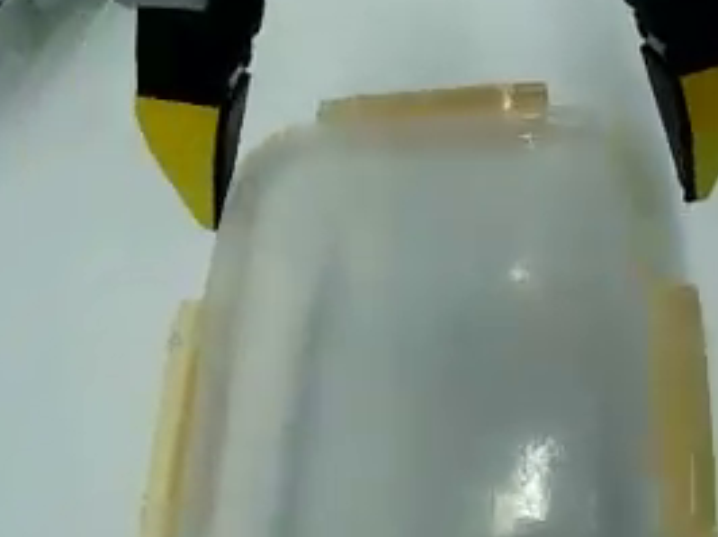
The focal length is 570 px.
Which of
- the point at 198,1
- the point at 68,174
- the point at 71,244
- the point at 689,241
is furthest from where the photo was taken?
the point at 68,174

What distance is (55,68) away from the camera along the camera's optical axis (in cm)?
39.6

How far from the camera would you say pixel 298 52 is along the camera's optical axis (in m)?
0.30

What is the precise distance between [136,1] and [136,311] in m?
0.16

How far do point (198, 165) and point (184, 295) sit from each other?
0.373 feet

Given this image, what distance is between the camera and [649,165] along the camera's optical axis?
0.21m

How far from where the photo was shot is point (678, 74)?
10.4 cm

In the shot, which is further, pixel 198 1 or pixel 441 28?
pixel 441 28

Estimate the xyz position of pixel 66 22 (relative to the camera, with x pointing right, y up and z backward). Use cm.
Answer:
(-27.1, 23.5, -44.3)

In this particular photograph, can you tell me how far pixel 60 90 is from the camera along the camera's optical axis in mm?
372

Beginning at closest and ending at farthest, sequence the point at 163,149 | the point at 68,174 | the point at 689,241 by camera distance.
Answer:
the point at 163,149, the point at 689,241, the point at 68,174

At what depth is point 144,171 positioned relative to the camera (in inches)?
11.26

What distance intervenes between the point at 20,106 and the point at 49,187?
0.14m

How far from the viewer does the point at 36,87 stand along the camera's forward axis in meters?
0.39

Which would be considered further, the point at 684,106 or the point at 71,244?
the point at 71,244

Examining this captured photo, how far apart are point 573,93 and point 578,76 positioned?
0.01 metres

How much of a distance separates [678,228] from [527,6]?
0.15 meters

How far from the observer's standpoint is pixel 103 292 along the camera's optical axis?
0.828ft

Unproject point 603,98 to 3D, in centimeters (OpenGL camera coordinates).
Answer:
(10.4, 7.9, -22.9)

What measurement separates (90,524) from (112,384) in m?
0.06

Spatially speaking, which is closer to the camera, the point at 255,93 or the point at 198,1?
the point at 198,1

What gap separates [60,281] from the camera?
267 millimetres

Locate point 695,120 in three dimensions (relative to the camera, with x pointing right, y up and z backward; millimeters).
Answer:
(74, 37, -110)
